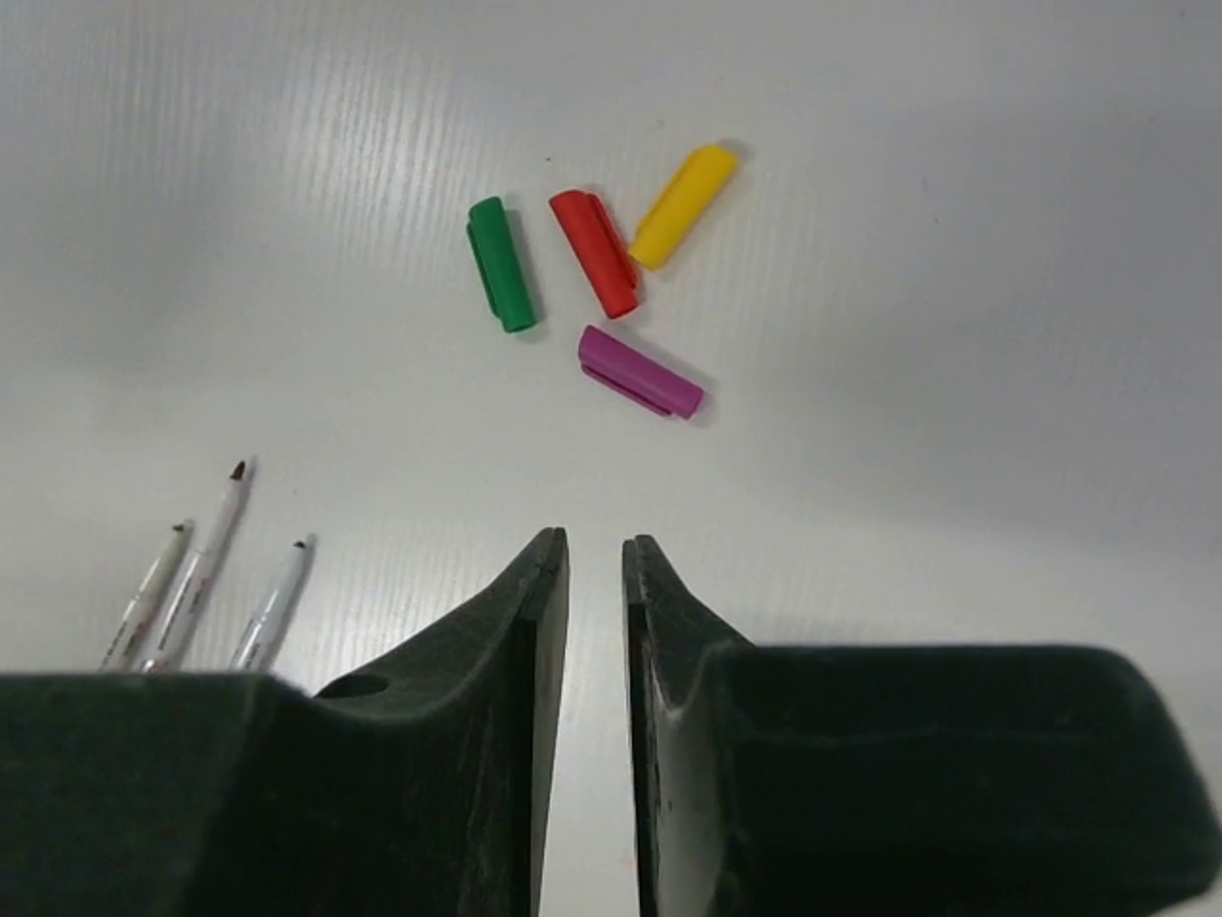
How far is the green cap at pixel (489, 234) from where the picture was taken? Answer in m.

approximately 0.235 m

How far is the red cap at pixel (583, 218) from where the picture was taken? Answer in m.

approximately 0.231 m

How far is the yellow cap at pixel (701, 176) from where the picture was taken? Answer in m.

approximately 0.225 m

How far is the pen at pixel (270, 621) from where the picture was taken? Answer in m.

approximately 0.266 m

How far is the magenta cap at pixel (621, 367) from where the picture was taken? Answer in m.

approximately 0.231 m

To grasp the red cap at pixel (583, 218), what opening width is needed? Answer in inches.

approximately 0.6 in

